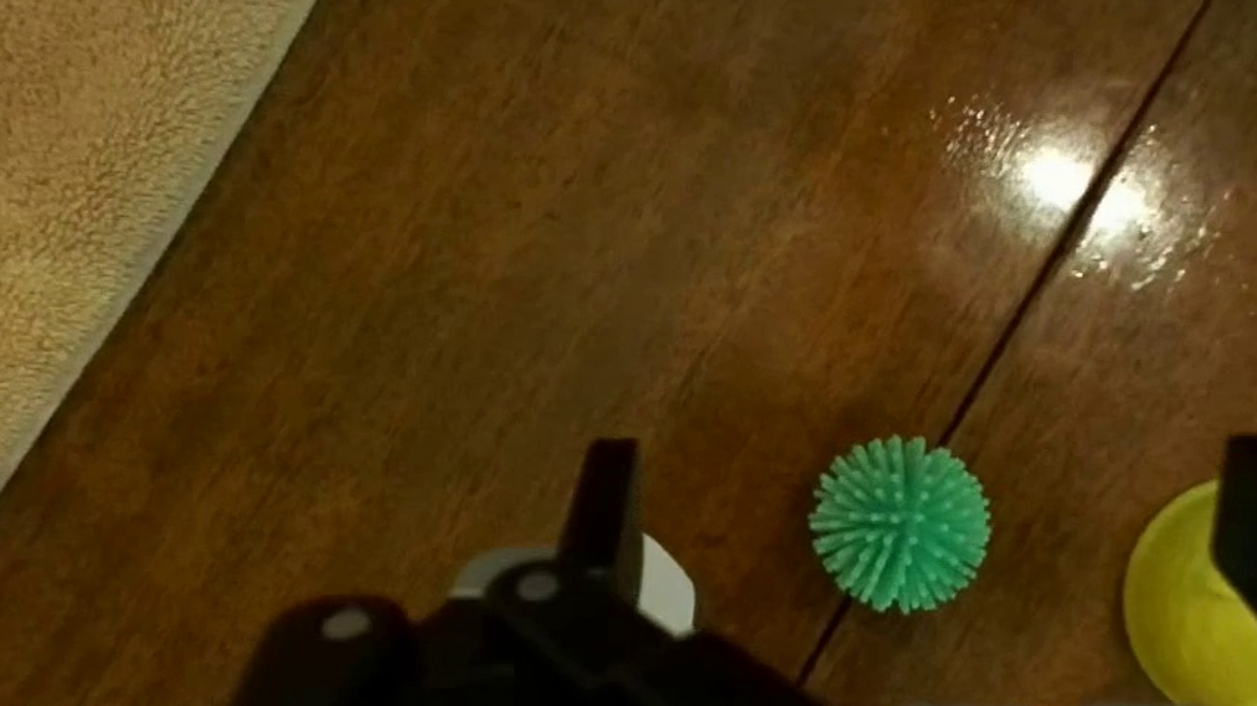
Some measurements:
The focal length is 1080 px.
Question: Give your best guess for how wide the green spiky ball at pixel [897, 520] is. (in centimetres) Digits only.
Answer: 3.8

